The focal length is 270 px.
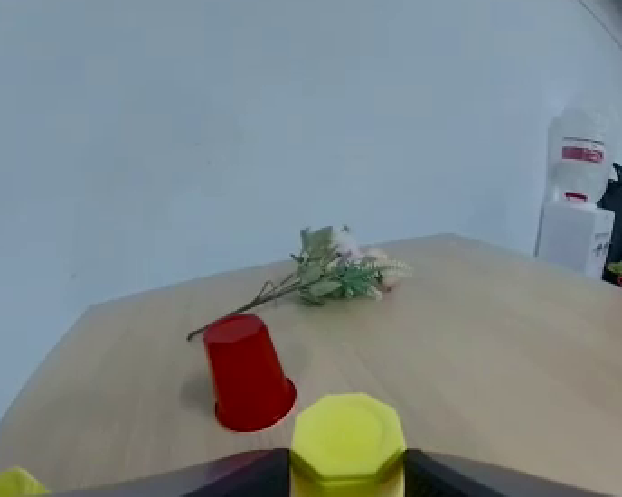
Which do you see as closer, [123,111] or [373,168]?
[123,111]

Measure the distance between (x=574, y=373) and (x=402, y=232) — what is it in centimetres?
72.5

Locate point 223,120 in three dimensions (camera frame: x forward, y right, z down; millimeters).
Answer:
(674, -217, -322)

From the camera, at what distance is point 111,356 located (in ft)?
1.06

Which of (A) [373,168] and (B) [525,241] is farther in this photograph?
(B) [525,241]

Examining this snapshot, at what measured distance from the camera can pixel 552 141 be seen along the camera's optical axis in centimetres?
102.7

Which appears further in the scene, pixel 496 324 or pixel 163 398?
pixel 496 324

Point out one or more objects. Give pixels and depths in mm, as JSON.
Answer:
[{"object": "single red cup", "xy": [250, 373], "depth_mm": 184}]

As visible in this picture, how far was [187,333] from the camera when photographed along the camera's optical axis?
365 millimetres

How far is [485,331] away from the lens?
0.28 metres

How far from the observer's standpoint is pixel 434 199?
90.1 cm

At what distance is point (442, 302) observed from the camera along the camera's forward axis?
0.36 m

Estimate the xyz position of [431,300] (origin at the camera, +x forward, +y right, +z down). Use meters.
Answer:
(0.373, 0.177, 0.072)

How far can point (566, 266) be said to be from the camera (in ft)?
3.24

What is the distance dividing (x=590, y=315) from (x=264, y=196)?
2.399 ft

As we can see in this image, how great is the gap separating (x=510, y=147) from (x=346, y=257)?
1.04 m

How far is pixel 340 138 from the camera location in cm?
76.8

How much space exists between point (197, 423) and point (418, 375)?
0.679ft
